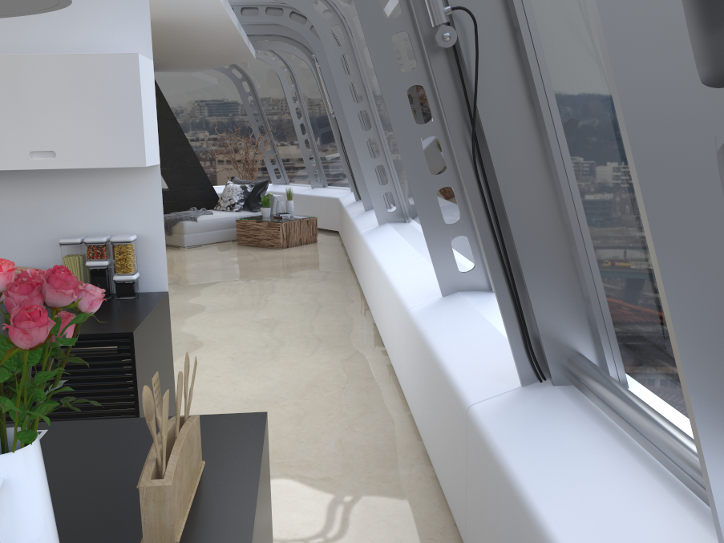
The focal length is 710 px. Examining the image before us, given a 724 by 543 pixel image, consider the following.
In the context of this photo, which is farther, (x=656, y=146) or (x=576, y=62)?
(x=576, y=62)

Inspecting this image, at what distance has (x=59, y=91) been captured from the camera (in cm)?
319

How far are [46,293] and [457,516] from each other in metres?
2.24

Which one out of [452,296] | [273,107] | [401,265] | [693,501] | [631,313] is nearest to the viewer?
[693,501]

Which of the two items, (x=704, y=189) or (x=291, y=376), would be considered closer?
(x=704, y=189)

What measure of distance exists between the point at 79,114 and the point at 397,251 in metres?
3.19

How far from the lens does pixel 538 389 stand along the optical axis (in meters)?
2.61

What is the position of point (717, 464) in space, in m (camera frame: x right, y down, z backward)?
(0.63, 0.34, -1.28)

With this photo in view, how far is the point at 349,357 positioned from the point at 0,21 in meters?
3.18

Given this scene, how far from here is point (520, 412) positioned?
8.15 ft

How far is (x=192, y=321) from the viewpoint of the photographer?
6.53 metres

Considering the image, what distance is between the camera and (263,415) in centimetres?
203

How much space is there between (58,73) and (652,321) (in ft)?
8.79

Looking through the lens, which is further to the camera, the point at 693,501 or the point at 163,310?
the point at 163,310

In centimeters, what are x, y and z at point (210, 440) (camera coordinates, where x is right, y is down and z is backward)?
(-40, 44, -187)

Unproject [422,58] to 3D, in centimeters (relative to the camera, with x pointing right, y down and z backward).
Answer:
(33, -118, -391)

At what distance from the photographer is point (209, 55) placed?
10676mm

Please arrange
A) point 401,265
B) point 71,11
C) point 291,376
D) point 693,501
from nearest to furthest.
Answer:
point 693,501
point 71,11
point 291,376
point 401,265

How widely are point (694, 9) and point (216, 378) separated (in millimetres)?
4240

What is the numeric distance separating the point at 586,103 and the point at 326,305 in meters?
5.19

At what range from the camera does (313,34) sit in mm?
8640

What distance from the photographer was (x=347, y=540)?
2.94 metres

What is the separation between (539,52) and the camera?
2275mm
